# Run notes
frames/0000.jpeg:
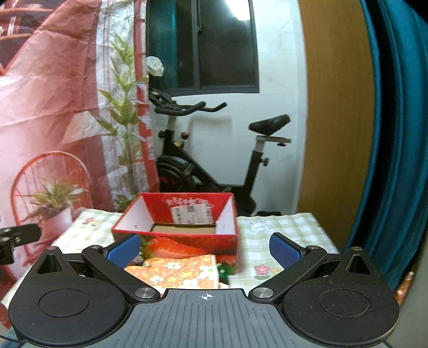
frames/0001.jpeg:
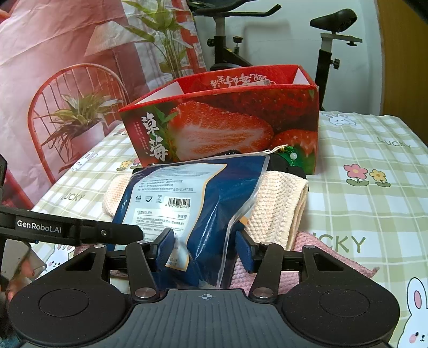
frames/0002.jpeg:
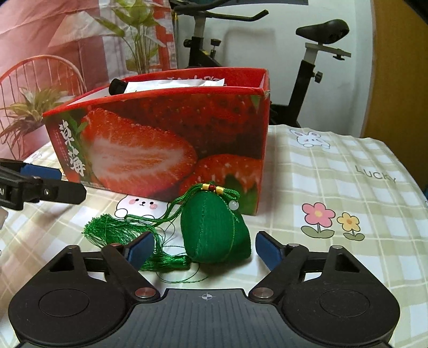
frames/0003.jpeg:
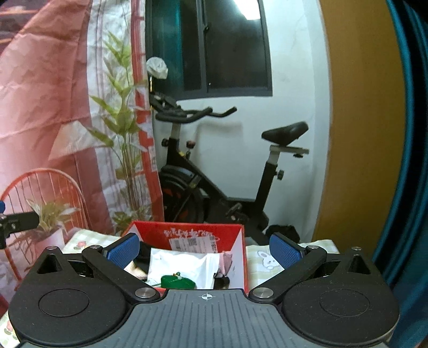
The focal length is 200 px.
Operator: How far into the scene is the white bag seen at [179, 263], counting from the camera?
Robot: 16.2 in
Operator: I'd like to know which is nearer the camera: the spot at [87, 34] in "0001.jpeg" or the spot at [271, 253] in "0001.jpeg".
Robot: the spot at [271, 253] in "0001.jpeg"
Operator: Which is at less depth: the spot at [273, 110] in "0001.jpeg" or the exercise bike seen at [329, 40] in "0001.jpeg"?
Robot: the spot at [273, 110] in "0001.jpeg"
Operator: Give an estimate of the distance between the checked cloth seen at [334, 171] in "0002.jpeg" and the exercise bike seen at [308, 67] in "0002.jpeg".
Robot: 26.5 in
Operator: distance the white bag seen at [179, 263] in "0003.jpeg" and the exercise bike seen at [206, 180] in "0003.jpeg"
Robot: 31.4 in
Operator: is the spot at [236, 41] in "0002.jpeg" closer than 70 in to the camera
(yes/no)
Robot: yes
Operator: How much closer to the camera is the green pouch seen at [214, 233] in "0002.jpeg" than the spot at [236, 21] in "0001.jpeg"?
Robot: 33.5 in
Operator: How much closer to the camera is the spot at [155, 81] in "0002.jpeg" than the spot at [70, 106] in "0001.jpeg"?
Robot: 10.5 in
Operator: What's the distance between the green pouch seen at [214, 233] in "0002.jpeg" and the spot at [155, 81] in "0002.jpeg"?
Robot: 9.8 in
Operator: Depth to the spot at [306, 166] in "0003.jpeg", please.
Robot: 45.9 in
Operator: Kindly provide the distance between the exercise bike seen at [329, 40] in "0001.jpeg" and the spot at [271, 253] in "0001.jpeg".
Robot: 39.3 in
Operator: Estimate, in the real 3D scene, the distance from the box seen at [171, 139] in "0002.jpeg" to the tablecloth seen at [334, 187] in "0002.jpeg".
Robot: 8.5 in
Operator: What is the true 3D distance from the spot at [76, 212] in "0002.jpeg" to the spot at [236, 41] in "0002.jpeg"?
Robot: 49.7 in
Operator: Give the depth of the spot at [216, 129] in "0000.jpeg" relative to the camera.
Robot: 57.0 in
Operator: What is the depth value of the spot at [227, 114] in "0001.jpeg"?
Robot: 9.7 in
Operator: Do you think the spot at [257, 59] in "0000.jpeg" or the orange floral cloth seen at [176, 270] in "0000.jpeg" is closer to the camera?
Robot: the orange floral cloth seen at [176, 270] in "0000.jpeg"
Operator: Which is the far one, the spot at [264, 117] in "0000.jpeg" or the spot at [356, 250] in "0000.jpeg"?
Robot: the spot at [264, 117] in "0000.jpeg"
